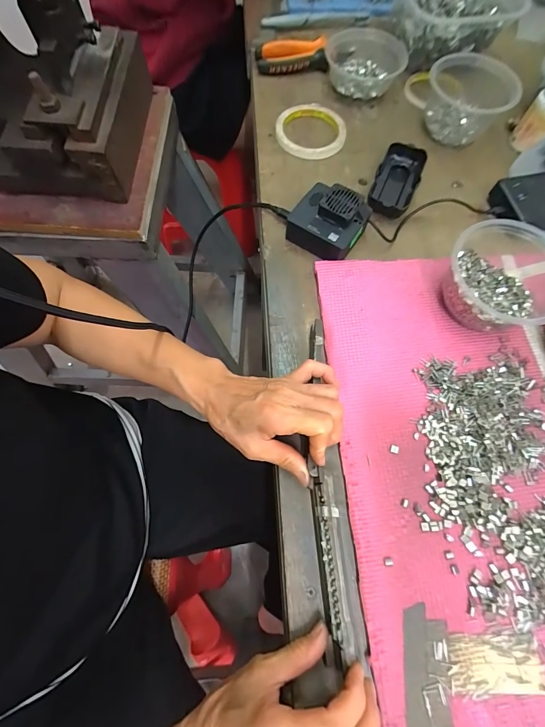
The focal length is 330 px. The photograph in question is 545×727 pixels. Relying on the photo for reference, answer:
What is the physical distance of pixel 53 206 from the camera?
0.448 meters

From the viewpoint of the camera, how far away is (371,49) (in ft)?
1.590

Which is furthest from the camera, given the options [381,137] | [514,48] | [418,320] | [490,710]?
[514,48]

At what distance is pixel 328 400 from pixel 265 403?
5.5cm

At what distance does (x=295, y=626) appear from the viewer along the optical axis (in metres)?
0.273

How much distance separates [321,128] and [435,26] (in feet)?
0.675

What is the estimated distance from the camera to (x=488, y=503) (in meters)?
0.291

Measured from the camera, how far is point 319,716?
0.207 meters

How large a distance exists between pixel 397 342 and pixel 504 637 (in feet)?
0.859

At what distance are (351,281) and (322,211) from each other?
87 mm

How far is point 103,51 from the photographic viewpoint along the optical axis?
1.347 ft

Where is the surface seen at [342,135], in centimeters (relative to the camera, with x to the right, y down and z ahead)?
(9.6, -31.3, 45.4)

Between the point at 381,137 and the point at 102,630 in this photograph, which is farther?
the point at 381,137

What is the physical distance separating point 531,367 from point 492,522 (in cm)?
16.6

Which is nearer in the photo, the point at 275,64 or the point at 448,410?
the point at 448,410

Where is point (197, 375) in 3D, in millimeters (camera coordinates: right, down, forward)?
(-69, 11, 308)

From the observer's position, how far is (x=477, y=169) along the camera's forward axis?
0.458 meters

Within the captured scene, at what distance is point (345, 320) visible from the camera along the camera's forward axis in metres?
0.359

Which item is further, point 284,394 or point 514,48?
point 514,48

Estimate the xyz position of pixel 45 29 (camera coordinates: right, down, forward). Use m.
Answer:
(-0.243, -0.357, 0.353)

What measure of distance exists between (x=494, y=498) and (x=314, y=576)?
17.3 cm

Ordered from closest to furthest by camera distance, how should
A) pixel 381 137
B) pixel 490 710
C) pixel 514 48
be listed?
pixel 490 710
pixel 381 137
pixel 514 48

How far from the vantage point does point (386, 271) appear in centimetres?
37.9
